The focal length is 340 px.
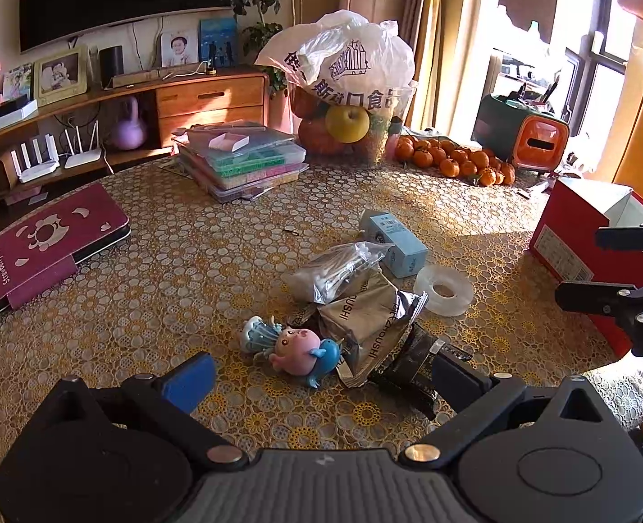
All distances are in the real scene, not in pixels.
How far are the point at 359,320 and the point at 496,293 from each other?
175mm

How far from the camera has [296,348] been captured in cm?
22.1

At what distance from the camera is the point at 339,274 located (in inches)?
10.62

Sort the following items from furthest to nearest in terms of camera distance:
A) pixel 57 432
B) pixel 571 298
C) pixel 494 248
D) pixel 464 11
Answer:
1. pixel 464 11
2. pixel 494 248
3. pixel 571 298
4. pixel 57 432

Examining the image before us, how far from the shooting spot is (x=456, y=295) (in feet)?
0.997

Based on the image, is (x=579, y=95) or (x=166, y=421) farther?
(x=579, y=95)

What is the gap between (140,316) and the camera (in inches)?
10.41

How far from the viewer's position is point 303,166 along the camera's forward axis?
0.513 m

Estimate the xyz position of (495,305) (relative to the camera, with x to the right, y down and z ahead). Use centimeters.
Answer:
(17.7, 4.4, 30.9)

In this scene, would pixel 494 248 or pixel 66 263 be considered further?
pixel 494 248

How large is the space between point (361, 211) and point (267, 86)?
1282mm

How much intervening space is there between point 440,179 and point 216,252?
0.386 metres

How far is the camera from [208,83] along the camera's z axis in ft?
4.266

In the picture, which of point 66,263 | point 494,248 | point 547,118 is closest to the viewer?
point 66,263

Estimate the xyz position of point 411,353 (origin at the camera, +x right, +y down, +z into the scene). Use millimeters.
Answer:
(64, 64, 226)

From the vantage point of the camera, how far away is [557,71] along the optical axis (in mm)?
1598

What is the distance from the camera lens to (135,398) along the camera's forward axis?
77 millimetres

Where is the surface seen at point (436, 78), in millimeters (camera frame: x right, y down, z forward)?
(569, -914, 1434)

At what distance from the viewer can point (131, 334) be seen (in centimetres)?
24.8

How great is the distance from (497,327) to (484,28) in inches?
65.02

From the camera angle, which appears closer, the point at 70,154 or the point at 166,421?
the point at 166,421

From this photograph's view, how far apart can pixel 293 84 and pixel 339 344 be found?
16.40 inches

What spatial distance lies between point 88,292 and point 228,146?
0.257 metres
